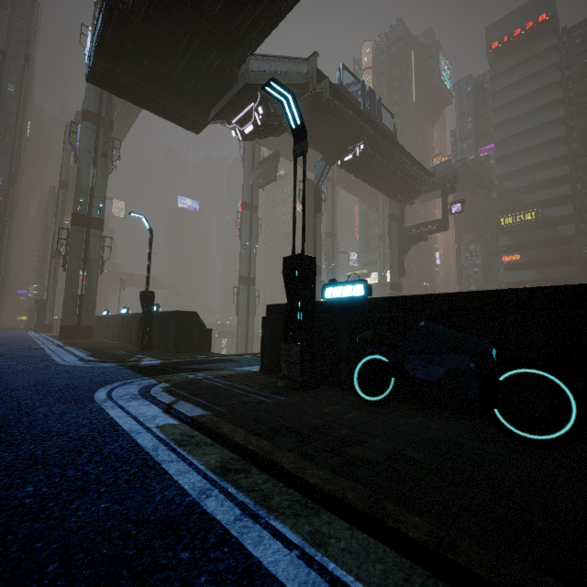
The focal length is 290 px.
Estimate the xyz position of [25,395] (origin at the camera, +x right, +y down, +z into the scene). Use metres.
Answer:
(-4.96, 1.89, 5.42)

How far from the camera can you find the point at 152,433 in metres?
3.69

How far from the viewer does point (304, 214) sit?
6.89 m

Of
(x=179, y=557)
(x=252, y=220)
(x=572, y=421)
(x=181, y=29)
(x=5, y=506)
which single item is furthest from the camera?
(x=252, y=220)

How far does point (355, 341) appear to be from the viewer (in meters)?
6.22

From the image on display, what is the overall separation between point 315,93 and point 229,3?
10369 millimetres

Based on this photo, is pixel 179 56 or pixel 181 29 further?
pixel 179 56

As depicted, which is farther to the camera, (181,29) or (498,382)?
(181,29)

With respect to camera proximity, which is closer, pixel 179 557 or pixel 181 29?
pixel 179 557

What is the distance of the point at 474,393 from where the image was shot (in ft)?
13.2

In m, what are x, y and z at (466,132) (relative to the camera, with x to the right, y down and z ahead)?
(32.23, -30.01, 54.72)

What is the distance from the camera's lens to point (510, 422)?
3633 millimetres

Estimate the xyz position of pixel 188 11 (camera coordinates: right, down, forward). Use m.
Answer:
(-4.30, -11.54, 12.01)

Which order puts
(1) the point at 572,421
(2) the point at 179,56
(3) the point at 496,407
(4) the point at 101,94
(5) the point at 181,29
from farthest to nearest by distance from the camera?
(4) the point at 101,94 → (2) the point at 179,56 → (5) the point at 181,29 → (3) the point at 496,407 → (1) the point at 572,421

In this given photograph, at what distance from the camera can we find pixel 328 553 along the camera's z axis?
1.79m

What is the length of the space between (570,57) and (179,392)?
69.8m

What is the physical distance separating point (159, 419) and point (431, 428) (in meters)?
3.84

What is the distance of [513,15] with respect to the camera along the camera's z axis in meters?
49.6

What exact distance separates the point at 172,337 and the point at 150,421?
32.6 feet

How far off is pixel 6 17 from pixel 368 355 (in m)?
58.9

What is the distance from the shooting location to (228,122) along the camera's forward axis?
19.6 meters

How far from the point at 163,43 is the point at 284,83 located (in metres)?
7.35

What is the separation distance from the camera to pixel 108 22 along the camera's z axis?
41.0 ft
